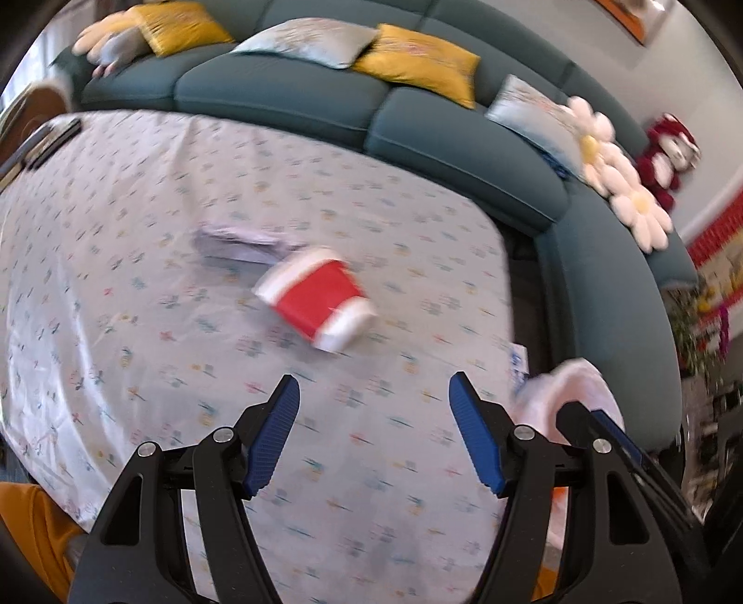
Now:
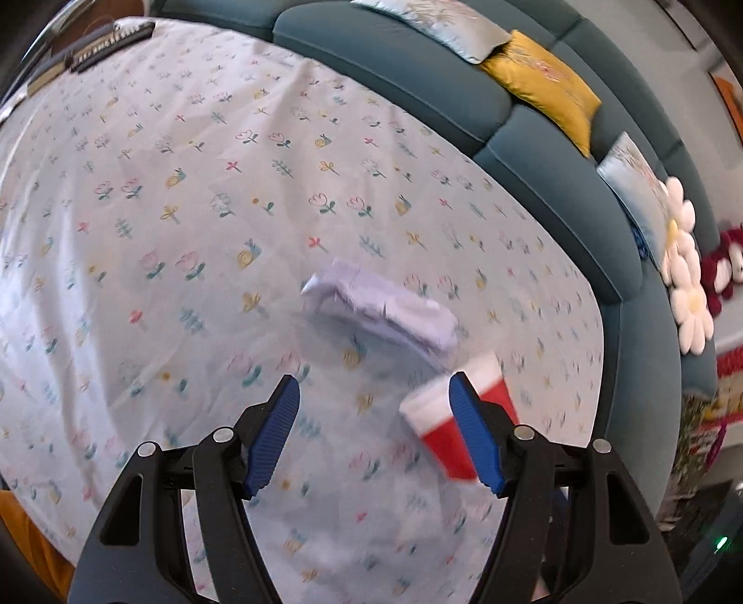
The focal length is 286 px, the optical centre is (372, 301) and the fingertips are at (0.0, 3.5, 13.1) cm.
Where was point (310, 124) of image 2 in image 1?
[198, 159]
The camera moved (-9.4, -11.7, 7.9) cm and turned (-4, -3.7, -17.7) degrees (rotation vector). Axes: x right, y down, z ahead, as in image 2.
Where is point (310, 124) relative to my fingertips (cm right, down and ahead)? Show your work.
Same point in image 1: (198, 159)
Lens distortion: too large to triangulate
Depth ≈ 23.6 cm
Right of the camera ≈ -6.0 cm
Down from the camera ≈ -17.3 cm
Offset = (right, down, depth) - fingertips = (-6.0, -17.3, 23.6) - (0.0, 3.5, 13.1) = (-6.0, -20.8, 10.5) cm
Between the fingers? no
